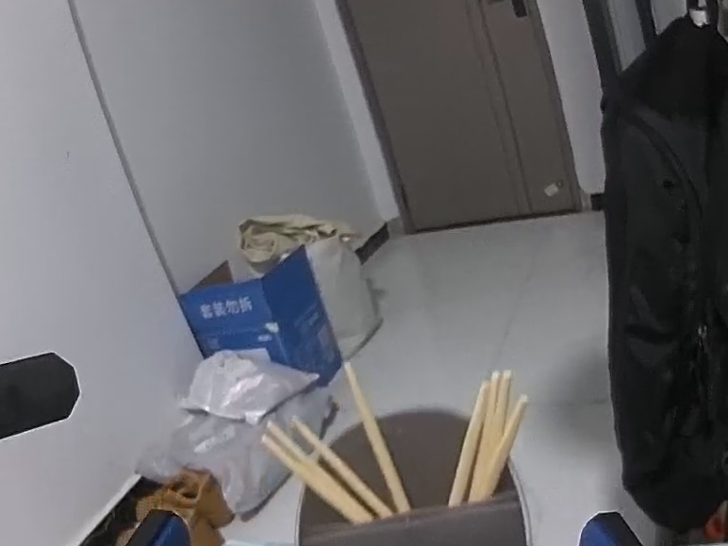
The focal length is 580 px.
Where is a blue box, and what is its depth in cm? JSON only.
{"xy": [274, 312], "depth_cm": 141.3}
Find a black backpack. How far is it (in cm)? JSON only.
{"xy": [688, 201], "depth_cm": 35.6}
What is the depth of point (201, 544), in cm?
108.0
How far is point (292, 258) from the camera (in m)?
1.480
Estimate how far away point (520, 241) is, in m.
2.238
